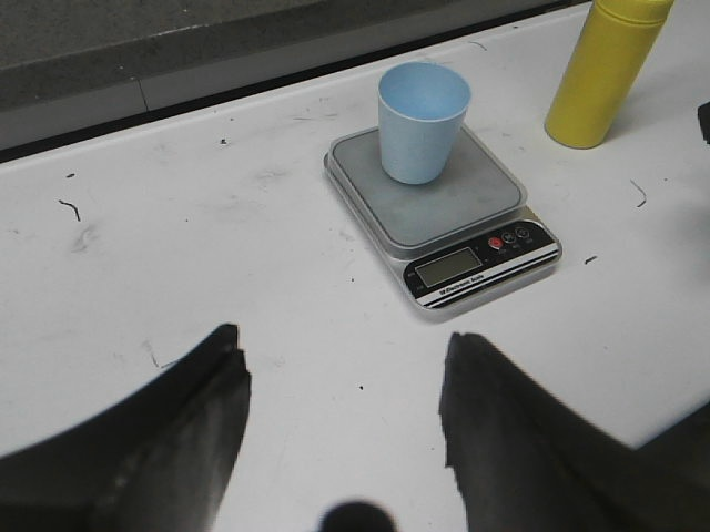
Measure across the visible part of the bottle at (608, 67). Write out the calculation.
Physical span ≈ 6.1 cm
Edge pixels: (574, 50), (634, 80)
Span in pixels = √((634 − 574)² + (80 − 50)²) = 67 px
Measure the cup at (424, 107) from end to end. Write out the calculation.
Physical span ≈ 10.1 cm
Edge pixels: (424, 62), (424, 183)
Span in pixels = 183 − 62 = 121 px
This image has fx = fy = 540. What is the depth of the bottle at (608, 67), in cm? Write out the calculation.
Depth = focal length × physical span / span in pixels = 540 × 6.1 / 67 = 49.2 cm
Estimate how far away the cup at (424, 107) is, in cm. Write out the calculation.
Depth = focal length × physical span / span in pixels = 540 × 10.1 / 121 = 45.1 cm
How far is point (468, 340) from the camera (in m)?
0.110
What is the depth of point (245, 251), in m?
0.479
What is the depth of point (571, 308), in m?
0.454
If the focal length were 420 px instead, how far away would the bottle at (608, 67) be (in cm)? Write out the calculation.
Depth = focal length × physical span / span in pixels = 420 × 6.1 / 67 = 38.2 cm
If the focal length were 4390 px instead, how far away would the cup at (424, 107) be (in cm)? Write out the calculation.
Depth = focal length × physical span / span in pixels = 4390 × 10.1 / 121 = 366.4 cm
